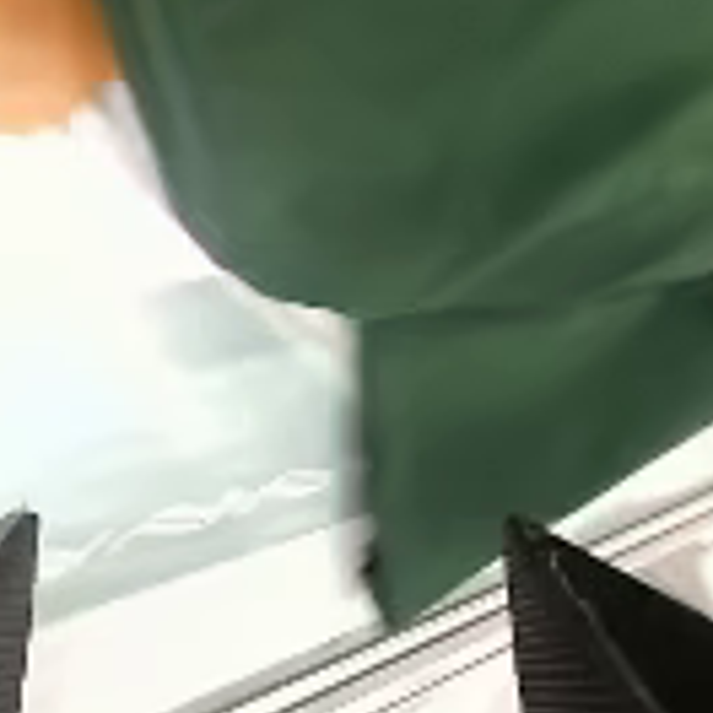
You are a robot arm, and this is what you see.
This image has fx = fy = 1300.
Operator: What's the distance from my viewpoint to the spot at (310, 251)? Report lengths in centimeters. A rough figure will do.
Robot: 25 centimeters
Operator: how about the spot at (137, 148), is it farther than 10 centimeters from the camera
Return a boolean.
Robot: True
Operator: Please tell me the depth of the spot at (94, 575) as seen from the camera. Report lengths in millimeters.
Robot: 268 millimeters
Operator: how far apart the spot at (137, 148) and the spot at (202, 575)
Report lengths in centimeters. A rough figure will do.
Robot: 12 centimeters
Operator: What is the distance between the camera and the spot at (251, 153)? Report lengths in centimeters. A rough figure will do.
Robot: 23 centimeters
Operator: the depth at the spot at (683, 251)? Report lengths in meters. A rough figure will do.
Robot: 0.36 meters
